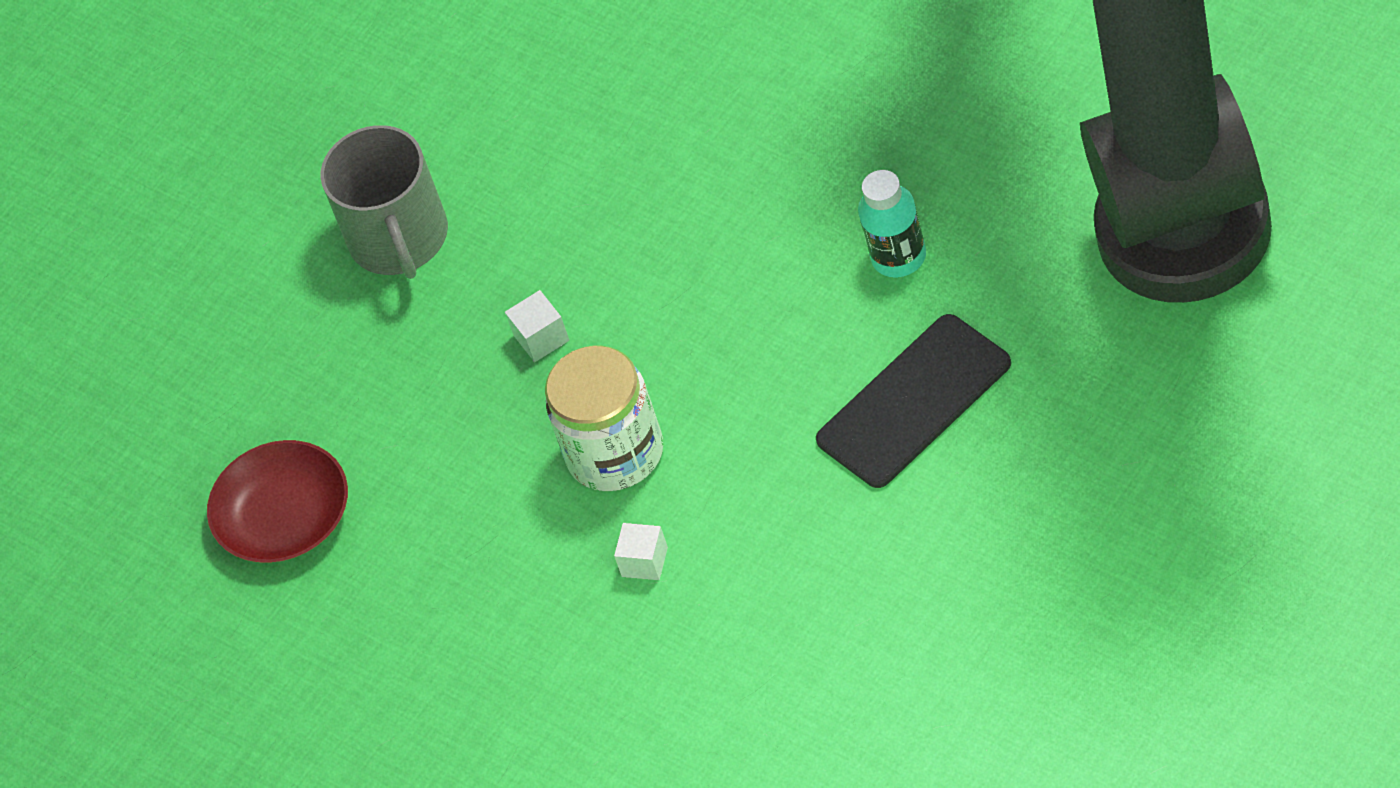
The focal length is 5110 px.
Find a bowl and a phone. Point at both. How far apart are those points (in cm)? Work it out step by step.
Bowl: at (277, 501), depth ≈ 412.0 cm
Phone: at (913, 400), depth ≈ 405.7 cm
Gap across the image ≈ 51.7 cm
Depth gap = 412.0 - 405.7 = 6.3 cm
Total distance = √(gap across the image² + depth gap²) = √(51.7² + 6.3²) = 52.1 cm
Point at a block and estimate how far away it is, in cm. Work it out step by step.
Position in the image: (537, 326)
Edge pixels: (522, 302), (552, 350)
Span in the image = √((552 - 522)² + (350 - 302)²) = 57 px
True span ≈ 4.6 cm
Distance from the camera = focal length · true span / span in the image = 5110 · 4.6 / 57 = 412.4 cm
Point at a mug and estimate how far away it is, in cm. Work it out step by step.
Position in the image: (384, 200)
Edge pixels: (338, 223), (433, 184)
Span in the image = √((433 - 338)² + (223 - 184)²) = 103 px
True span ≈ 8.4 cm
Distance from the camera = focal length · true span / span in the image = 5110 · 8.4 / 103 = 416.7 cm
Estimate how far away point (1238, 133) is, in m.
3.98
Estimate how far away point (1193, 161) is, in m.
3.96
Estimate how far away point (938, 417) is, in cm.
404.4
